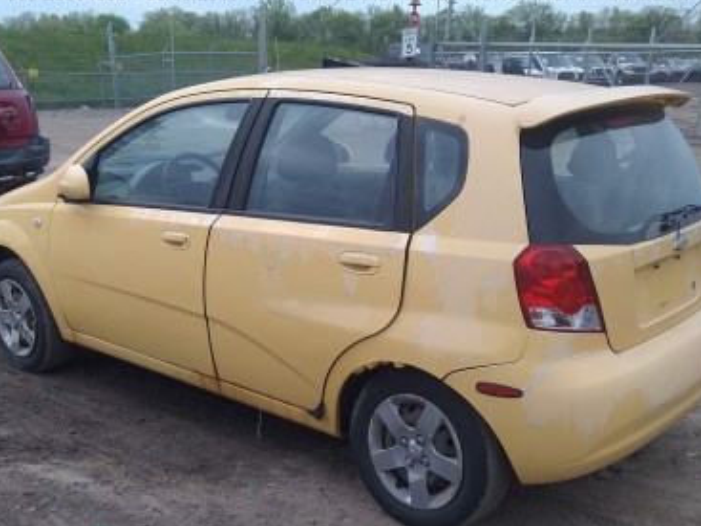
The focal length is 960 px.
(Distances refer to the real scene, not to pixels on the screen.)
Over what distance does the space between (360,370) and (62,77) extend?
23666 millimetres

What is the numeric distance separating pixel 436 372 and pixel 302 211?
0.93 m

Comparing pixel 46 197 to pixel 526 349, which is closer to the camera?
pixel 526 349

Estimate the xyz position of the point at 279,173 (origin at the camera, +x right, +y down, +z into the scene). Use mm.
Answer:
(-300, -379, 4104)

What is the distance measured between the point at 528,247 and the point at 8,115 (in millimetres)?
7190

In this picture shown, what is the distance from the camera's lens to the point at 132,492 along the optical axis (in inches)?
161

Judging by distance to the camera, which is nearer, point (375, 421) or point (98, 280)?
point (375, 421)

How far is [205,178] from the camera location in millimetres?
4369

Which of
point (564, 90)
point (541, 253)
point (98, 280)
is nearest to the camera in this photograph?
point (541, 253)

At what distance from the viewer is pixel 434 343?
11.4 ft

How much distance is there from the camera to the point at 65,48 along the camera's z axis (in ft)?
119

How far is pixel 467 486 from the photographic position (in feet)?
11.6

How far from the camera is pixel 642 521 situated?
12.7 feet

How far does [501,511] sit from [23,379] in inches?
115

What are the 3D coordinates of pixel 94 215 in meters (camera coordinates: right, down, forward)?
(-1.27, -0.23, 4.80)

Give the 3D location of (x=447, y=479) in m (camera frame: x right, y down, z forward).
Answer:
(0.37, 0.83, 3.62)

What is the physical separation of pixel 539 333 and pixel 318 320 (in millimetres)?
938

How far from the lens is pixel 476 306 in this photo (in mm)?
3401

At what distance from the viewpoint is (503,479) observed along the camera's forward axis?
354cm

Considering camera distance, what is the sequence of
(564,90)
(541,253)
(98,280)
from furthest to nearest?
(98,280) > (564,90) > (541,253)

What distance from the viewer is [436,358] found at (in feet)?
11.4

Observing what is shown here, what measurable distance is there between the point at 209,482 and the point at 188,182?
1.37 metres

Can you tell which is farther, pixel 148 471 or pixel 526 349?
pixel 148 471
